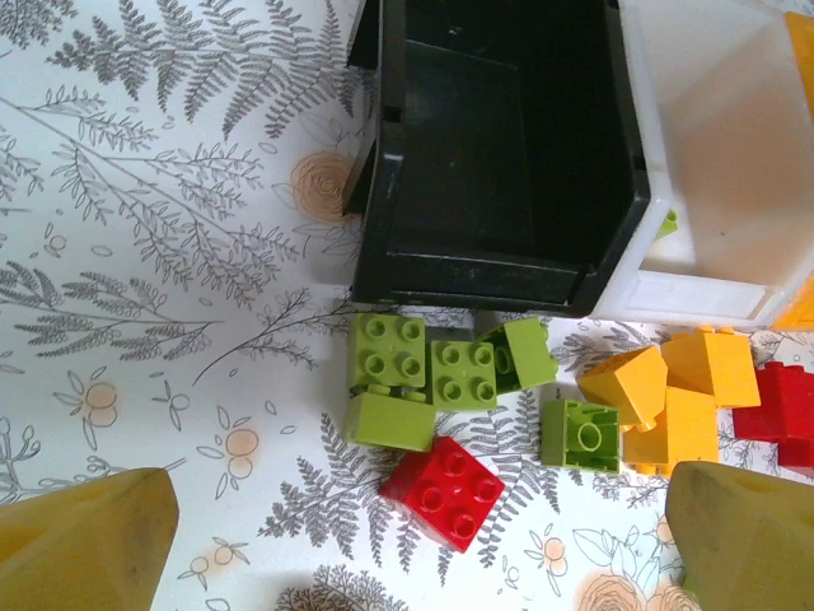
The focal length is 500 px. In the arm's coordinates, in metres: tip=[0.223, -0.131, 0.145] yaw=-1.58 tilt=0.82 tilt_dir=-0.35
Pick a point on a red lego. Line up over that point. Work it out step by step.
Red lego: at (441, 489)
Where the gripper would land: (314, 476)
Error right in the image ≈ 0.043 m
Error up in the image ≈ -0.005 m
Image right, in the arm's axes = (cos(yaw), sin(yaw)) = (cos(-1.58), sin(-1.58)) = (-0.009, -1.000)
Image up, in the arm's axes = (-sin(yaw), cos(yaw)) = (1.000, -0.009)
Move = error right * image right + error up * image up = 0.043 * (-0.009, -1.000) + (-0.005) * (1.000, -0.009) = (-0.005, -0.043) m
Target = tip + move = (0.223, -0.131) + (-0.005, -0.043) = (0.218, -0.174) m
Length of the move = sqrt((-0.005)^2 + (-0.043)^2) = 0.043 m
Lined up already (within 0.02 m)? 0.043 >= 0.02, so no
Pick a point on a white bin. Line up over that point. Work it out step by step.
White bin: at (706, 293)
Where the gripper would land: (314, 476)
Error right in the image ≈ 0.193 m
Error up in the image ≈ 0.089 m
Image right, in the arm's axes = (cos(yaw), sin(yaw)) = (cos(-1.58), sin(-1.58)) = (-0.009, -1.000)
Image up, in the arm's axes = (-sin(yaw), cos(yaw)) = (1.000, -0.009)
Move = error right * image right + error up * image up = 0.193 * (-0.009, -1.000) + 0.089 * (1.000, -0.009) = (0.087, -0.194) m
Target = tip + move = (0.223, -0.131) + (0.087, -0.194) = (0.310, -0.325) m
Length of the move = sqrt(0.087^2 + (-0.194)^2) = 0.213 m
Lined up already (within 0.02 m)? 0.213 >= 0.02, so no
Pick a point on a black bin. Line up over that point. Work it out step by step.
Black bin: at (483, 273)
Where the gripper would land: (314, 476)
Error right in the image ≈ 0.064 m
Error up in the image ≈ 0.086 m
Image right, in the arm's axes = (cos(yaw), sin(yaw)) = (cos(-1.58), sin(-1.58)) = (-0.009, -1.000)
Image up, in the arm's axes = (-sin(yaw), cos(yaw)) = (1.000, -0.009)
Move = error right * image right + error up * image up = 0.064 * (-0.009, -1.000) + 0.086 * (1.000, -0.009) = (0.085, -0.065) m
Target = tip + move = (0.223, -0.131) + (0.085, -0.065) = (0.308, -0.196) m
Length of the move = sqrt(0.085^2 + (-0.065)^2) = 0.107 m
Lined up already (within 0.02 m)? 0.107 >= 0.02, so no
